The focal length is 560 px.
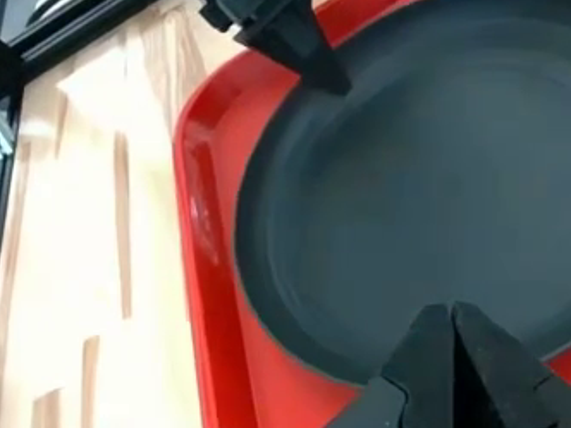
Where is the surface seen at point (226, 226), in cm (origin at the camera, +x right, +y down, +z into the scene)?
(-3.9, 0.9, 39.9)

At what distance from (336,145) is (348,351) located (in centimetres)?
14.5

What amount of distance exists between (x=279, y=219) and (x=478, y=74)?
0.507 feet

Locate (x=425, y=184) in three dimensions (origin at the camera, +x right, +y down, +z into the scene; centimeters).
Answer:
(8.2, -1.7, 31.6)

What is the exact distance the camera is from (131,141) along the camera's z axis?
0.519 m

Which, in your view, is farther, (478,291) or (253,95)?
(253,95)

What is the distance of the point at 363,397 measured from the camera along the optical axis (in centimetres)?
6.5

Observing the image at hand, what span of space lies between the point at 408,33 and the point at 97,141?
0.315 m

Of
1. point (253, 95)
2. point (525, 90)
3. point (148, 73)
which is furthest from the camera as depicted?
point (148, 73)

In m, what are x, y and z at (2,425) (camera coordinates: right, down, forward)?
(-0.191, 0.146, 0.414)

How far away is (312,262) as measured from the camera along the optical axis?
1.099ft

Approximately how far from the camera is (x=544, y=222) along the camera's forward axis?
0.864ft

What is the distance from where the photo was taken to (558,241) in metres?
0.254

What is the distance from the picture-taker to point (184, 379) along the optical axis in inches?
13.71

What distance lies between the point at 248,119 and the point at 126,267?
14.3 centimetres

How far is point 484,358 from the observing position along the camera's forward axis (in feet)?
0.244

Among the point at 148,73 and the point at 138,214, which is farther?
the point at 148,73

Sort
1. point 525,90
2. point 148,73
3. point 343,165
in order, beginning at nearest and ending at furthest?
point 525,90, point 343,165, point 148,73

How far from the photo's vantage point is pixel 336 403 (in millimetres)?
283

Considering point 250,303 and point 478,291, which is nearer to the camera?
point 478,291

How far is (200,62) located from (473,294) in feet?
1.179

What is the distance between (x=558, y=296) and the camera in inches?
9.50

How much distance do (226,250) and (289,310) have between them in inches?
3.40
